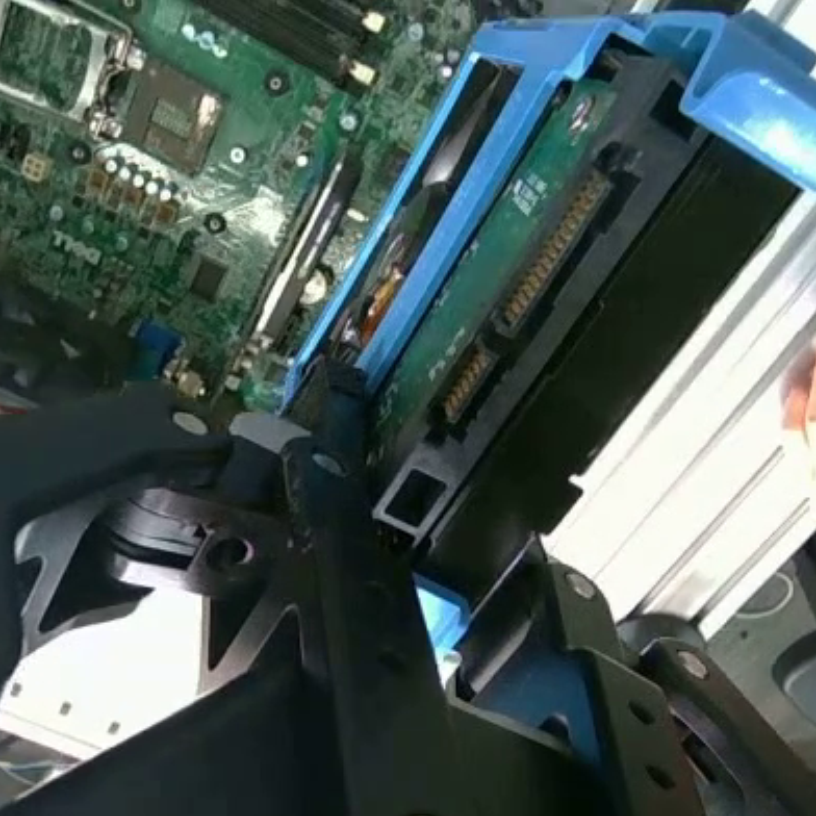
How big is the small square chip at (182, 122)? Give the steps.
Real span ≈ 4.2 cm
Opposite edges: (134, 98), (214, 138)
Apparent span = √((214 − 134)² + (138 − 98)²) = 89 px
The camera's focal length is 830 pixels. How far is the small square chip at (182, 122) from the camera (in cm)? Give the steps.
Distance from the camera = focal length × real span / apparent span = 830 × 4.2 / 89 = 39.2 cm
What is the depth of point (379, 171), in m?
0.409
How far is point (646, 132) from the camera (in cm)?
10.3
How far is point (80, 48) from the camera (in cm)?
38.5
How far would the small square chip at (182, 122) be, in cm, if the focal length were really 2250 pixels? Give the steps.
Distance from the camera = focal length × real span / apparent span = 2250 × 4.2 / 89 = 106.2 cm
